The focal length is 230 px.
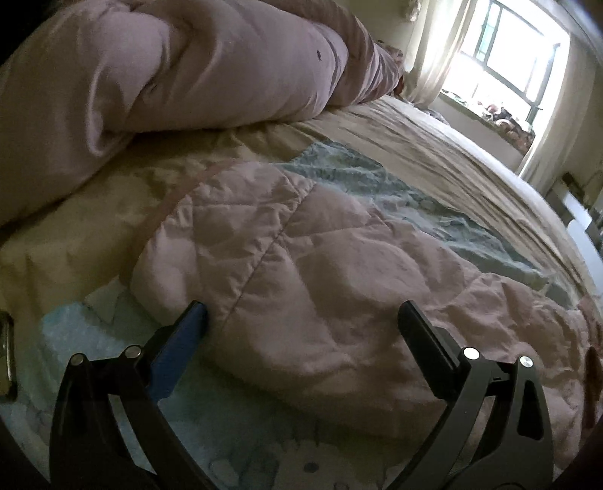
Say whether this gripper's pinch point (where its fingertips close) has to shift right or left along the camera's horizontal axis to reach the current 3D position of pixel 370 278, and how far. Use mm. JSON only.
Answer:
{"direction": "right", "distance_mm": 36}

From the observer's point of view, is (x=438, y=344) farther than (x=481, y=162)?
No

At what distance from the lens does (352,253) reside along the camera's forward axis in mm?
125

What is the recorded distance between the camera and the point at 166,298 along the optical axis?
9.4 cm

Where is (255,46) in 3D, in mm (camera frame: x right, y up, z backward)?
(-49, 205, -178)

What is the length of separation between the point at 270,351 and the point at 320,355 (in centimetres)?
2.1

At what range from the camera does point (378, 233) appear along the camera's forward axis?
0.14m

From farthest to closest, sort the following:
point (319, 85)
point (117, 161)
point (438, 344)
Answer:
point (319, 85) > point (117, 161) > point (438, 344)

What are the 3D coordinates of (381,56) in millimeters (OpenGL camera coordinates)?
(239, 551, -503)

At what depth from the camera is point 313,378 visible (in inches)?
3.28

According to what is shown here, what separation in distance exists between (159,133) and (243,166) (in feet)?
0.61

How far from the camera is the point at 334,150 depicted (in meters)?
0.28

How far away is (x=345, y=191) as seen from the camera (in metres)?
0.22

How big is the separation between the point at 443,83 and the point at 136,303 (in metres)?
2.44

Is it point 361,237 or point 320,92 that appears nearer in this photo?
point 361,237

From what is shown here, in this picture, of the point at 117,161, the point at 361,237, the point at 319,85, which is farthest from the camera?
the point at 319,85

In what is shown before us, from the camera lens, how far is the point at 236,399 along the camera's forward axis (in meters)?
0.09

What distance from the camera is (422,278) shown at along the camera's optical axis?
0.13m

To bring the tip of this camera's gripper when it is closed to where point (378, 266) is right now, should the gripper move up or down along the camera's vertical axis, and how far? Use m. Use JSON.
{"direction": "up", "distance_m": 0.020}

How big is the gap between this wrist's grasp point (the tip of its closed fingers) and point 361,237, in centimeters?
5.2

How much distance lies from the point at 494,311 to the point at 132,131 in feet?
1.22

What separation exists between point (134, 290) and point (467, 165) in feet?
2.38

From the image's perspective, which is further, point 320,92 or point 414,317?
point 320,92

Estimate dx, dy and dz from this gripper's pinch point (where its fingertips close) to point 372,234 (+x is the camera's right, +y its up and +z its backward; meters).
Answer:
(0.045, 0.038, -0.011)

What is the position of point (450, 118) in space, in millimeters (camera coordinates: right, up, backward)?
(1501, 1220, -1735)

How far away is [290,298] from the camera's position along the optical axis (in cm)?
10.4

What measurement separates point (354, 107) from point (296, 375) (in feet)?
2.15
